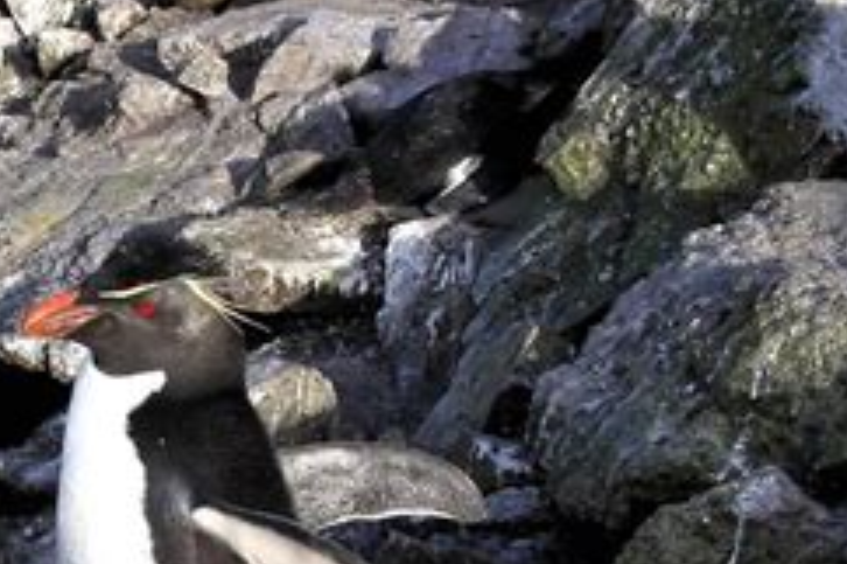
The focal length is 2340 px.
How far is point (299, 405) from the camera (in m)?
5.914
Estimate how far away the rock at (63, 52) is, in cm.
961.7
